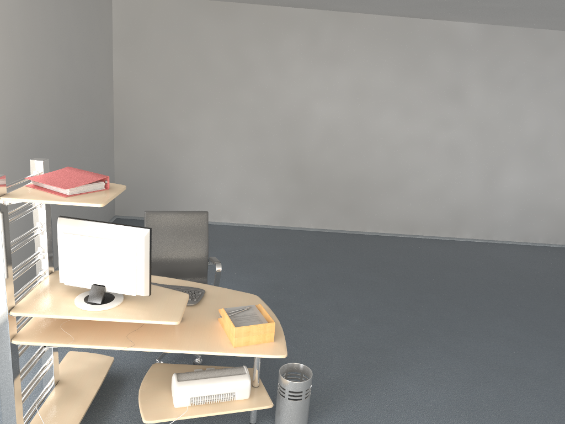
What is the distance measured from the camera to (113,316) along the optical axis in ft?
8.05

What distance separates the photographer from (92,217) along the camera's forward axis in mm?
6059

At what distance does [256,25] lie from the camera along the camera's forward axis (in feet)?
20.9

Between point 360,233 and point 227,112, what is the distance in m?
2.56

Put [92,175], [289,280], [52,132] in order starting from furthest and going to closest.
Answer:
[289,280], [52,132], [92,175]

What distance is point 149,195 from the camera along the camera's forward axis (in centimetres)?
694

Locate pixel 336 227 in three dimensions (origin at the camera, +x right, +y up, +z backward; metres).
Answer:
(0.79, -0.22, -7.14)

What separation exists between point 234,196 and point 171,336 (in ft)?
14.6

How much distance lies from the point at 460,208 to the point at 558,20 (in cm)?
268

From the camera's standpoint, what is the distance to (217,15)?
20.8 ft

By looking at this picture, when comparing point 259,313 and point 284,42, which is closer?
point 259,313

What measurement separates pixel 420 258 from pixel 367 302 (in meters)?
1.72

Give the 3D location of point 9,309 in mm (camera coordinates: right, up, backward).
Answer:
(-1354, -485, -2423)

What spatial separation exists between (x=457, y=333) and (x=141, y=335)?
9.87 ft

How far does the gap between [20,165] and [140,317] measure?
246cm

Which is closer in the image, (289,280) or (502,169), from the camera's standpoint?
(289,280)

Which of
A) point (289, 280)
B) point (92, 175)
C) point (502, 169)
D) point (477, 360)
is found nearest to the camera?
point (92, 175)

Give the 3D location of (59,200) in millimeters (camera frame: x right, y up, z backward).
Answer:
(-1040, 55, -2286)

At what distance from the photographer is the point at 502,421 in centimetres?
328

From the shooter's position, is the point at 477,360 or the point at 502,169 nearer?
the point at 477,360

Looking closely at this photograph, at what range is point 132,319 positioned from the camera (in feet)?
8.00

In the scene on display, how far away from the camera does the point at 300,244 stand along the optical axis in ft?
21.2

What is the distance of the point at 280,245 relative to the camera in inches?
251
